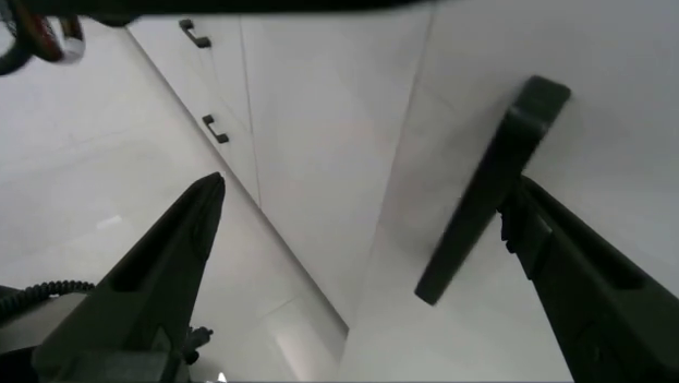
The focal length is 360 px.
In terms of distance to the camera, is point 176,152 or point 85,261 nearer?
point 85,261

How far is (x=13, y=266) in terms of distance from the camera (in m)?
0.772

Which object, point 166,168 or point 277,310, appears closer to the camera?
point 277,310

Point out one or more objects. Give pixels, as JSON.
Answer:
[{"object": "black door handle", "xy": [486, 199]}]

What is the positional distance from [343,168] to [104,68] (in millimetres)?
1301

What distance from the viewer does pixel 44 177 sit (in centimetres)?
94.3

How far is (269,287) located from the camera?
759 mm

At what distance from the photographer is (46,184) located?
92.6 centimetres

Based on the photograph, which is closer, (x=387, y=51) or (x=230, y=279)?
(x=387, y=51)

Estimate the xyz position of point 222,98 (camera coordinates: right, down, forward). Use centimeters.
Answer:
(-22.4, -17.8, 68.5)

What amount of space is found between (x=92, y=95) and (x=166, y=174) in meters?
0.504

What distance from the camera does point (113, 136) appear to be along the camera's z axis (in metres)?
1.042

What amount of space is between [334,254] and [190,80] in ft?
1.912

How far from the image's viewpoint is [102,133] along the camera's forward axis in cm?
105.0

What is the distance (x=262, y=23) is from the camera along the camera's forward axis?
423 mm

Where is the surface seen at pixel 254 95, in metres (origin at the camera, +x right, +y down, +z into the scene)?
(-0.129, -0.145, 0.540)

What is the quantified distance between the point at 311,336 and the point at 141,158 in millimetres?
683

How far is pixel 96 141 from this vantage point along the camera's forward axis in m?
1.029
